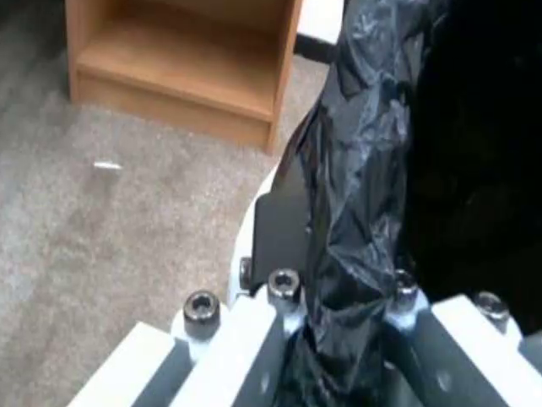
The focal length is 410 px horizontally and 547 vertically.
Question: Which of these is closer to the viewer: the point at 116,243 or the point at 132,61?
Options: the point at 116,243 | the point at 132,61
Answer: the point at 116,243

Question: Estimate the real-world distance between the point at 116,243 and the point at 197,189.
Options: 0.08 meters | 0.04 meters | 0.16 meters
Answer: 0.16 meters

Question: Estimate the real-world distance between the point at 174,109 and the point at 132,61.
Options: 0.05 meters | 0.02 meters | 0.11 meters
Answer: 0.11 meters

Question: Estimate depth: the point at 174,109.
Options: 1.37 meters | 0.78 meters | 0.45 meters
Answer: 0.78 meters

